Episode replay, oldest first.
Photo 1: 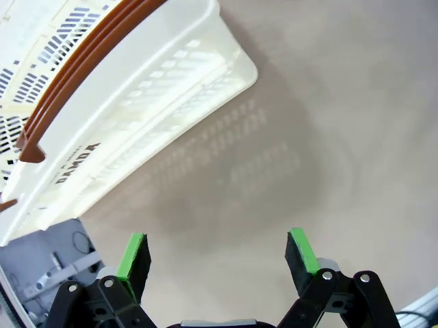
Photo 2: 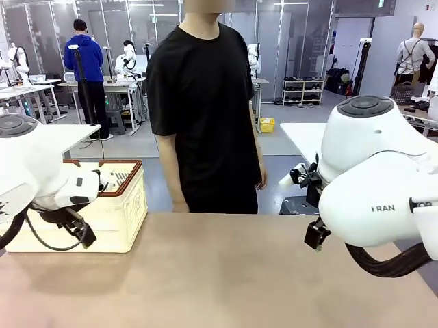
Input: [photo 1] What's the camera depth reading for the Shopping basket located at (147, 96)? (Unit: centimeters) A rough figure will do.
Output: 18
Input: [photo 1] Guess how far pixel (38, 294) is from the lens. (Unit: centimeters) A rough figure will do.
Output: 82
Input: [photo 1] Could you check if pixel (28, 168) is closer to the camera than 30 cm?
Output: yes
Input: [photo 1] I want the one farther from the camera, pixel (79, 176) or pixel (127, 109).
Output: pixel (79, 176)
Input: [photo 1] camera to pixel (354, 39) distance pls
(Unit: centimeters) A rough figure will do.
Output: 23
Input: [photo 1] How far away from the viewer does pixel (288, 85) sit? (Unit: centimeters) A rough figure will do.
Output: 26
